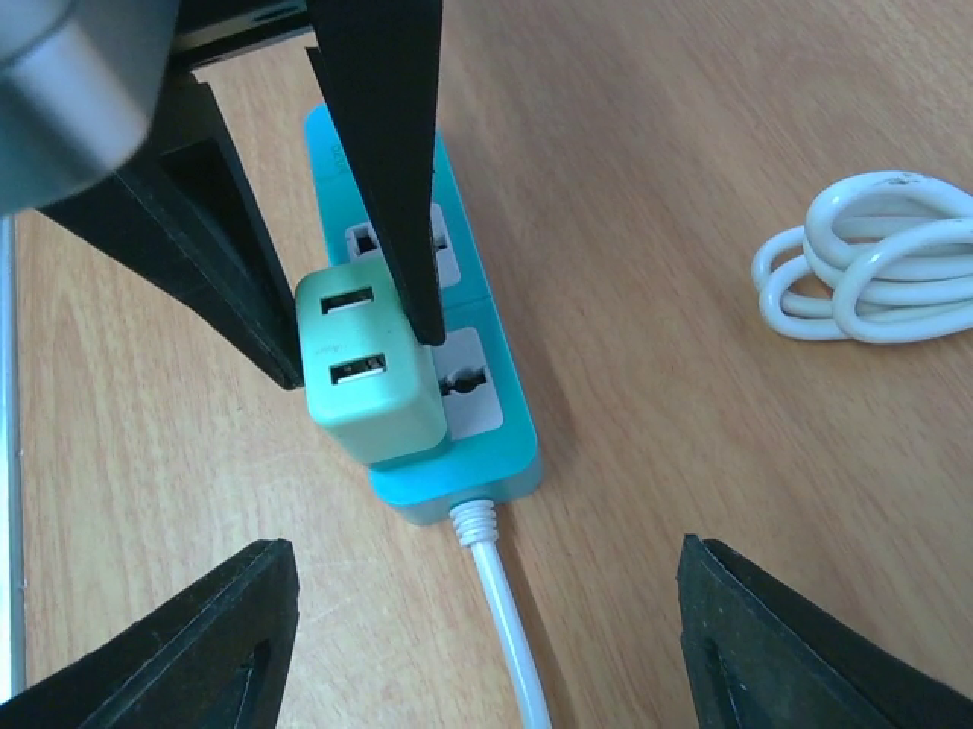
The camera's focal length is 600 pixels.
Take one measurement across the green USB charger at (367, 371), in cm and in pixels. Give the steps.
True span ≈ 4.9 cm
Opposite edges: (342, 264), (388, 459)
Span in the image = √((388 - 342)² + (459 - 264)²) = 200 px
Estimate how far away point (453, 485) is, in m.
0.16
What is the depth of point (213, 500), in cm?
20.2
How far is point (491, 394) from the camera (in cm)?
17.3
